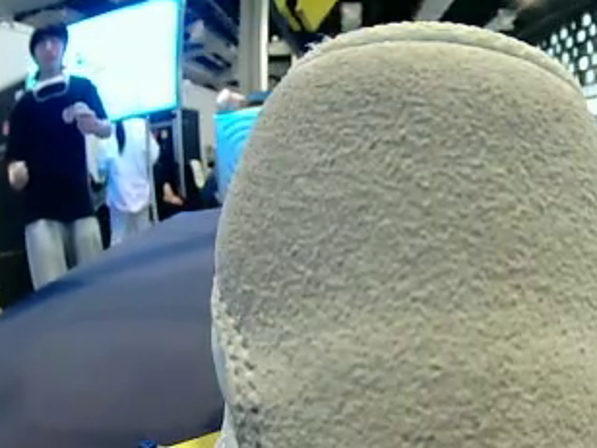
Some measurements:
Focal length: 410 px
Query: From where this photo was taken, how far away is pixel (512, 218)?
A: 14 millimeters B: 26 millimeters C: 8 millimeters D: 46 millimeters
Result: D
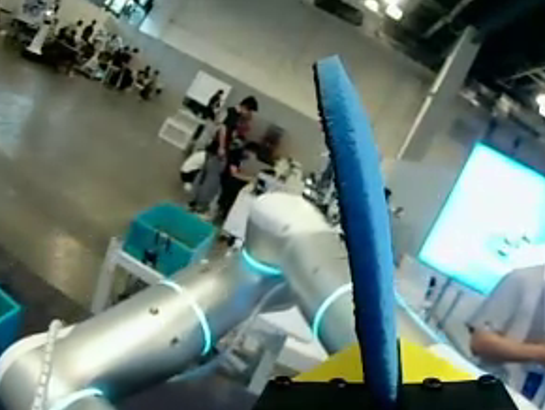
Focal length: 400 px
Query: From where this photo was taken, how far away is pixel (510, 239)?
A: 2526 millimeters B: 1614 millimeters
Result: B
